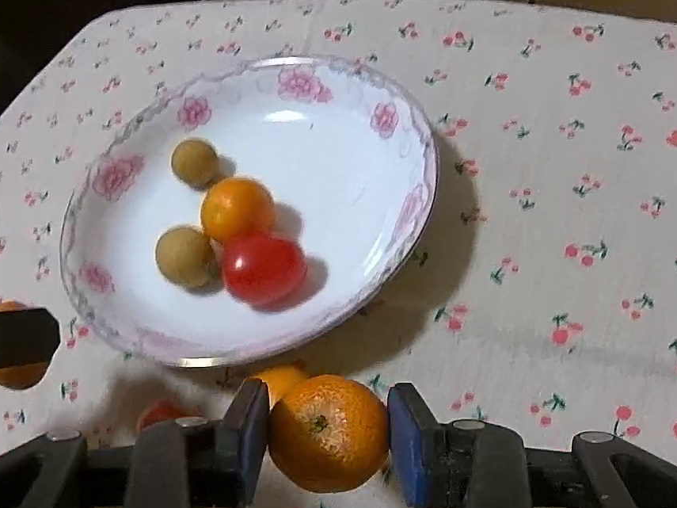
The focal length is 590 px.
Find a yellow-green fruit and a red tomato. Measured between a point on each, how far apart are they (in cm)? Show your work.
Yellow-green fruit: at (184, 253), depth ≈ 25.8 cm
Red tomato: at (264, 267), depth ≈ 24.0 cm
Difference across the image ≈ 3.8 cm
Depth difference = 25.8 - 24.0 = 1.8 cm
Total distance = √(difference across the image² + depth difference²) = √(3.8² + 1.8²) = 4.2 cm
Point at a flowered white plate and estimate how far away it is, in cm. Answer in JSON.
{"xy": [334, 138], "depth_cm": 30.5}
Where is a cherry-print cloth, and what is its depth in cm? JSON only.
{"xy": [642, 256], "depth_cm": 23.2}
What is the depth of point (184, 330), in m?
0.255
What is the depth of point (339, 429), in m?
0.128
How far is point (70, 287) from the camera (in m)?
0.252
